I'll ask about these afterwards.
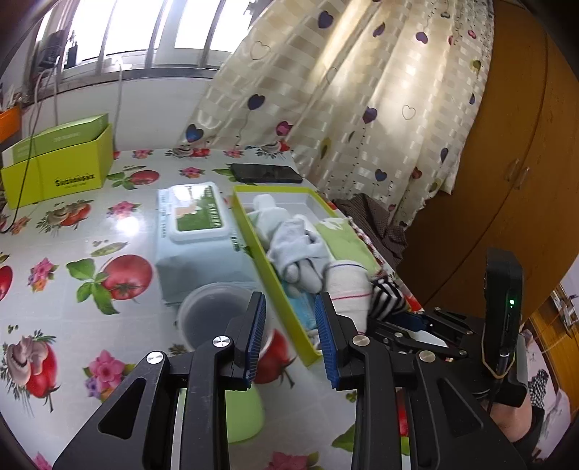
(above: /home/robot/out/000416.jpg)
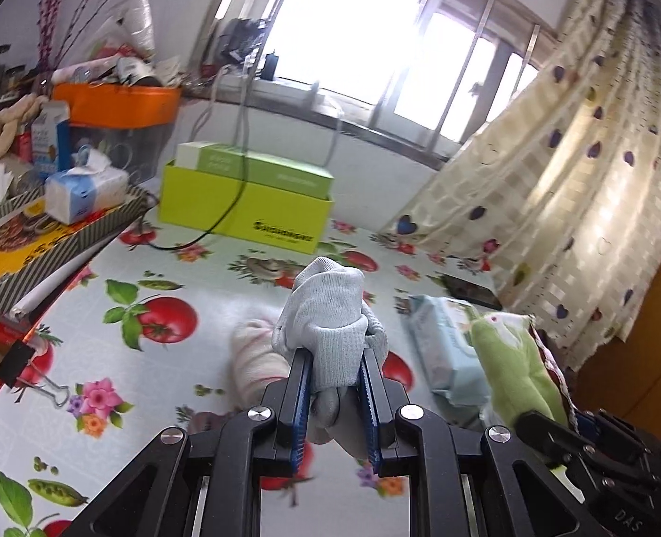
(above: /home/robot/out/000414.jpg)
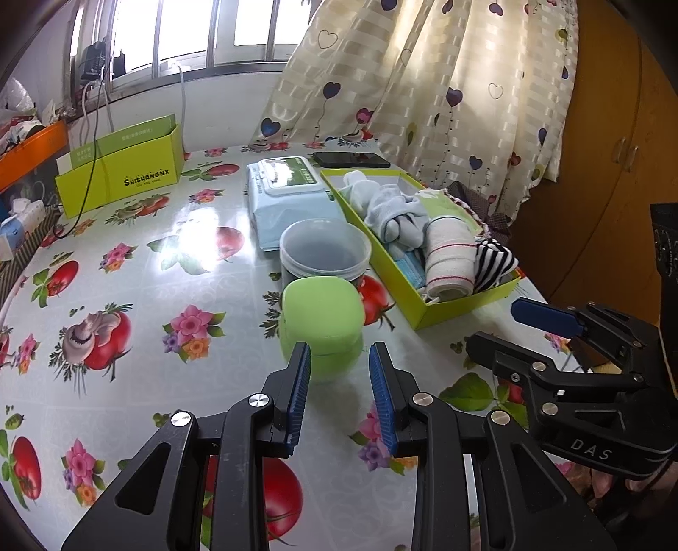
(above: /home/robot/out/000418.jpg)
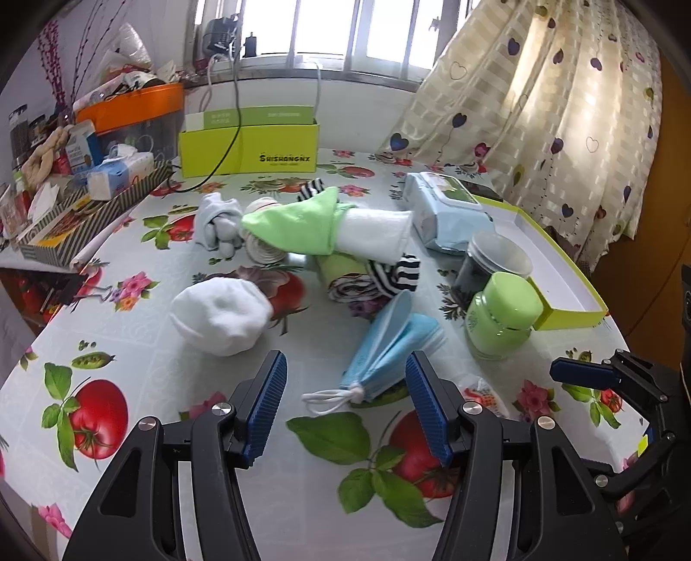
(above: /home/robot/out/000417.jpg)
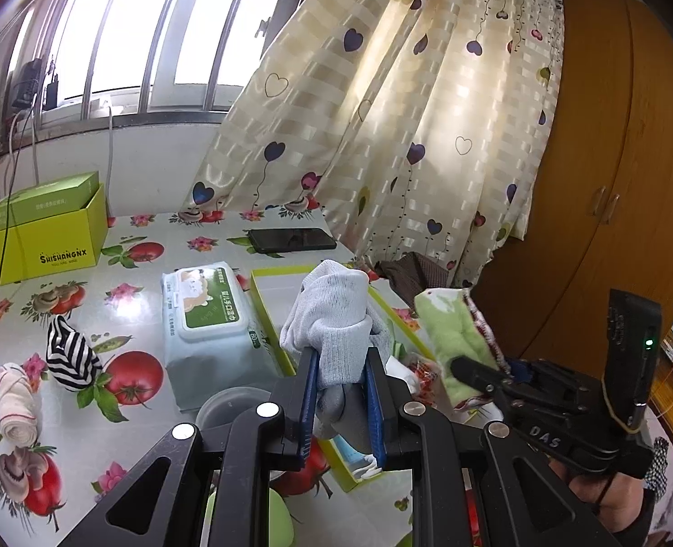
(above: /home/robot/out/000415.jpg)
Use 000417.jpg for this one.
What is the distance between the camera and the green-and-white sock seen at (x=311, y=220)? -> 21.2 cm.
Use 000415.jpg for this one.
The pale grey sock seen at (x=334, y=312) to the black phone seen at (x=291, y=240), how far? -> 41.0 cm.
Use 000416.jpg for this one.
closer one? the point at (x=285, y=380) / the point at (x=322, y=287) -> The point at (x=285, y=380).
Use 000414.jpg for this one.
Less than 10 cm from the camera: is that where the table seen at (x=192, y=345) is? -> No.
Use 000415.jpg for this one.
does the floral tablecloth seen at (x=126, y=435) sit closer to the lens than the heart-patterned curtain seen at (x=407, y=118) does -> Yes.
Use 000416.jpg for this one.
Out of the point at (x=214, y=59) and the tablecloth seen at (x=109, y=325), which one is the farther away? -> The point at (x=214, y=59).
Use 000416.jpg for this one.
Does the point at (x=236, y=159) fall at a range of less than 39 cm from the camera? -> No.
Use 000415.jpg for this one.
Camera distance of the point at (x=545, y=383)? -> 16.8 cm.
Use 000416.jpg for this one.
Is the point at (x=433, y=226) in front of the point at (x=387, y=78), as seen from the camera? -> No.
